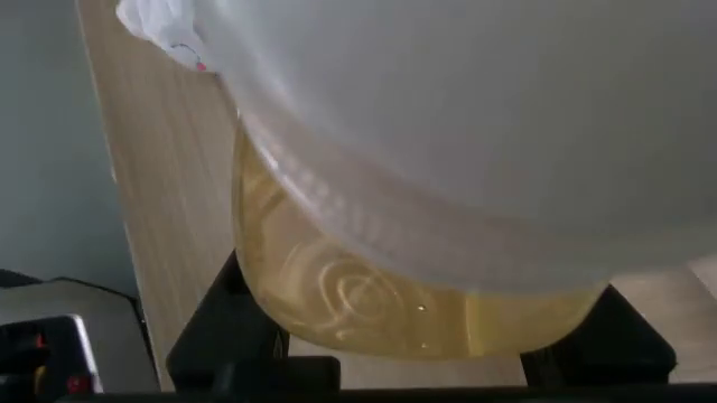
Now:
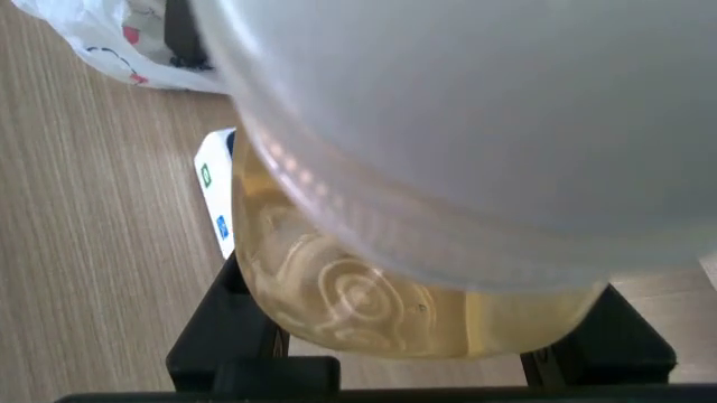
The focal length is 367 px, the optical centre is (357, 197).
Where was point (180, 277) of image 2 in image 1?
[229, 182]
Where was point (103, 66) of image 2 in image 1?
[180, 58]
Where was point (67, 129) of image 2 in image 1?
[159, 98]
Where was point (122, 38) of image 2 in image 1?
[193, 33]
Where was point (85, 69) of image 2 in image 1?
[169, 66]
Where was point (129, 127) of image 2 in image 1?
[195, 97]
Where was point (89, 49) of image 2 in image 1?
[172, 46]
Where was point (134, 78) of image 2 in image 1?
[199, 66]
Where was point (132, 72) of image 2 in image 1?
[198, 61]
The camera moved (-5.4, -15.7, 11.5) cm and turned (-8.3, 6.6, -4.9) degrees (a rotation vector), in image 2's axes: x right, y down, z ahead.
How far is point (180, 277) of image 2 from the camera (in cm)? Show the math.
Match in image 1: (229, 182)
Lens distortion: small
Corrected for the turn = (229, 182) rotated by (8.3, -6.6, 4.9) degrees = (181, 112)
Shift in y = 112 − 277 = -165 px
Pixels from centre = 112 − 197 = -85 px
Depth = (focal length × move down − pixels from centre × move ahead) ÷ shift = (367 × (-15.7) − (-85) × 11.5) ÷ (-165) = (-5761.9 − (-977.5)) ÷ (-165) = -4784.4 ÷ (-165) = 29.0 cm
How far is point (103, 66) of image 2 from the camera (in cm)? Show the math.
Match in image 1: (180, 58)
Lens distortion: small
Corrected for the turn = (180, 58) rotated by (8.3, -6.6, 4.9) degrees = (125, -38)
Shift in y = -38 − 66 = -104 px
Pixels from centre = -38 − 197 = -235 px
Depth = (focal length × move down − pixels from centre × move ahead) ÷ shift = (367 × (-15.7) − (-235) × 11.5) ÷ (-104) = (-5761.9 − (-2702.5)) ÷ (-104) = -3059.4 ÷ (-104) = 29.4 cm
